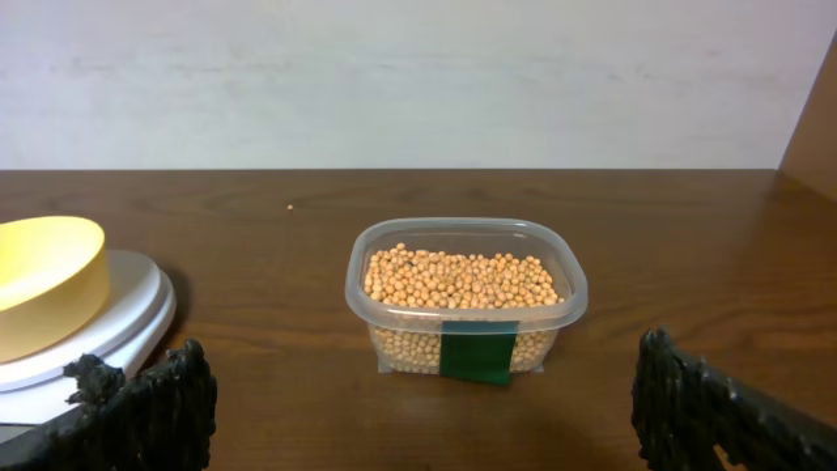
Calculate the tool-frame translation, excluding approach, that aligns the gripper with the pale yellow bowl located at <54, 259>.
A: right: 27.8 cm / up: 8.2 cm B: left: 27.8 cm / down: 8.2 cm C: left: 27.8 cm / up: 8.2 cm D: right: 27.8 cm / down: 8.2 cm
B

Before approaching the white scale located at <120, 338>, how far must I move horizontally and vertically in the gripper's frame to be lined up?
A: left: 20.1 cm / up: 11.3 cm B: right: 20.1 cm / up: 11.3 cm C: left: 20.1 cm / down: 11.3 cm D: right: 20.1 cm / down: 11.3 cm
C

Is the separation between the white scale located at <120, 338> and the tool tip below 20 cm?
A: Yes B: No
B

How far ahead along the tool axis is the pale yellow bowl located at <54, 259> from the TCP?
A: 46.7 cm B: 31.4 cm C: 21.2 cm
C

